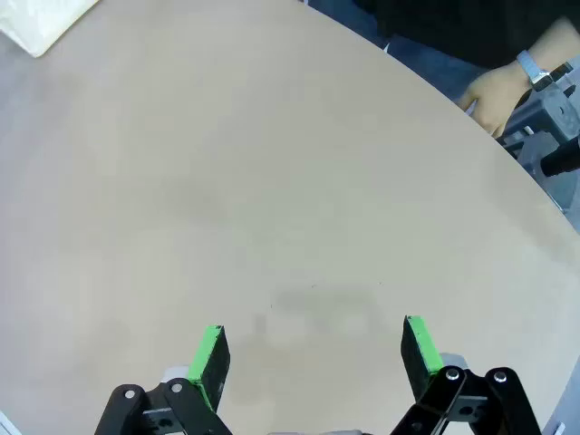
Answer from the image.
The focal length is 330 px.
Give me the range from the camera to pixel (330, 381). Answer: I'd estimate 245 mm.
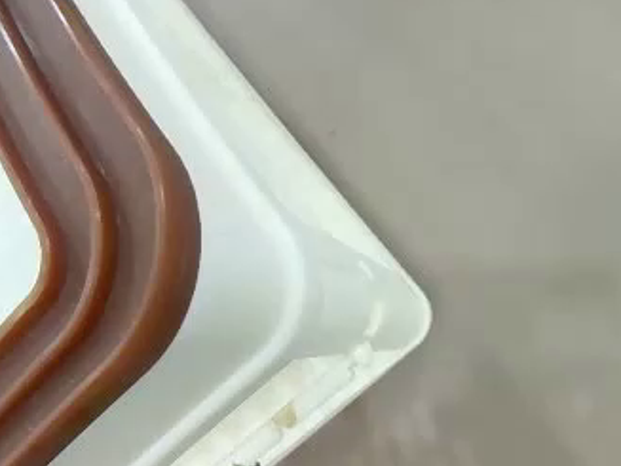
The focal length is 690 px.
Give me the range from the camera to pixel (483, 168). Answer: I'd estimate 248 mm.
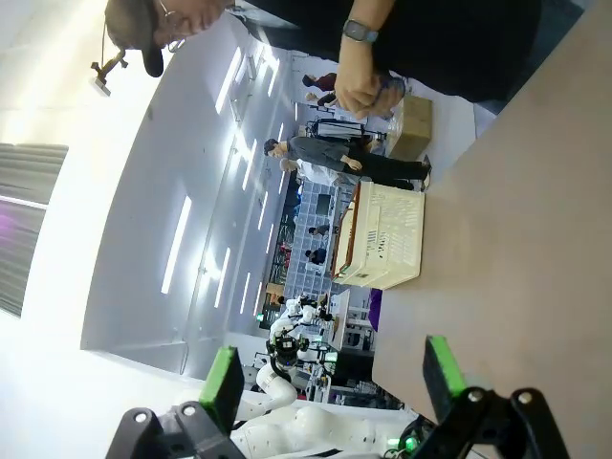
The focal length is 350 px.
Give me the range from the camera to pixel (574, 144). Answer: I'd estimate 328 mm.
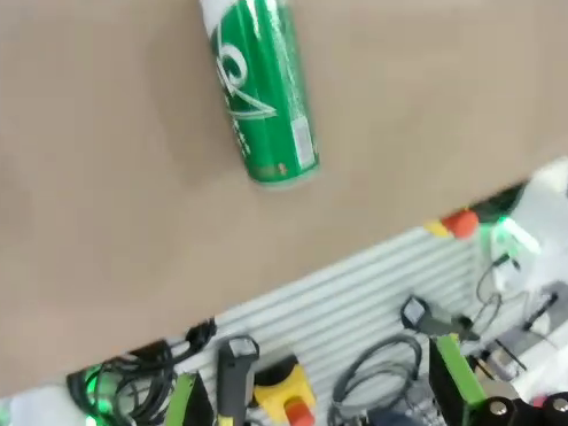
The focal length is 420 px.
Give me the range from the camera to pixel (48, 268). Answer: I'd estimate 263 mm.
